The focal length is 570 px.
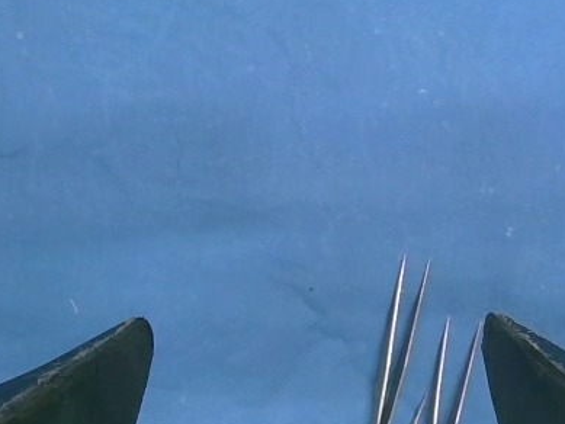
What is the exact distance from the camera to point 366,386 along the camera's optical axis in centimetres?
27.6

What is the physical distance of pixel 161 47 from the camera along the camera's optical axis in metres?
0.25

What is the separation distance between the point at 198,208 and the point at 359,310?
0.290ft

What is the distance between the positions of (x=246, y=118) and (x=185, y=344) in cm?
10.7

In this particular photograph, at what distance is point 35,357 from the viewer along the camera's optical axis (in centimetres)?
26.2

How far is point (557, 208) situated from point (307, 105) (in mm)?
132

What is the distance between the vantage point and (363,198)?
0.849 ft

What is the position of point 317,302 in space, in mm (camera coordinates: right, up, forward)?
(17, -43, 265)

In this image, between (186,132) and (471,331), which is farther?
(471,331)

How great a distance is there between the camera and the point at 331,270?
26.2 centimetres

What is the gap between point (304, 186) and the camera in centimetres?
25.7

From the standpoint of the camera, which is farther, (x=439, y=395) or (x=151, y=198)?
(x=439, y=395)

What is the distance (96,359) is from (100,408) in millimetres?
10

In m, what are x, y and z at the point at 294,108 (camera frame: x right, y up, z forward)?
(0.006, 0.046, 0.253)

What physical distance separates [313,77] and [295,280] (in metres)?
0.09

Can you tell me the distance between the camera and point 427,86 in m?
0.26

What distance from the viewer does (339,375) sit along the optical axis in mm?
273

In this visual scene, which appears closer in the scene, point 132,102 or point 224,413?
point 132,102

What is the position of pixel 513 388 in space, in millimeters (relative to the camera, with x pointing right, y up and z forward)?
(50, -38, 116)

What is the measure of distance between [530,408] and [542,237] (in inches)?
7.09

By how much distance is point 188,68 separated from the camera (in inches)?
9.79
